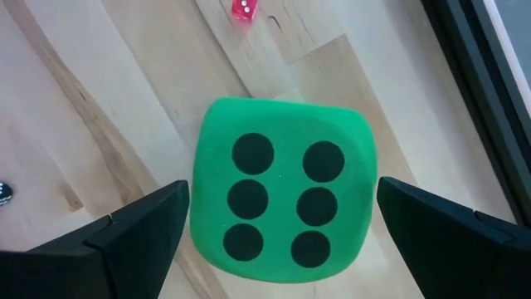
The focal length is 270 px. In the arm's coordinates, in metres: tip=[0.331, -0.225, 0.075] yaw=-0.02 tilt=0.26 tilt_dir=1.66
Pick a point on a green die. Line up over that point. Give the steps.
Green die: at (284, 167)
Going straight down, the gripper lands at: (289, 194)
Error right in the picture ≈ -0.002 m
Error up in the picture ≈ 0.012 m
Picture right, in the arm's axes = (cos(yaw), sin(yaw)) = (cos(-0.02), sin(-0.02)) = (1.000, -0.020)
Picture up, in the arm's axes = (-sin(yaw), cos(yaw)) = (0.020, 1.000)
Move = error right × picture right + error up × picture up = -0.002 × (1.000, -0.020) + 0.012 × (0.020, 1.000) = (-0.002, 0.012) m
New position = tip + move = (0.331, -0.225) + (-0.002, 0.012) = (0.329, -0.213) m
Distance to move = √((-0.002)² + 0.012²) = 0.012 m
Lined up before the move (within 0.02 m)? 0.012 < 0.02, so yes
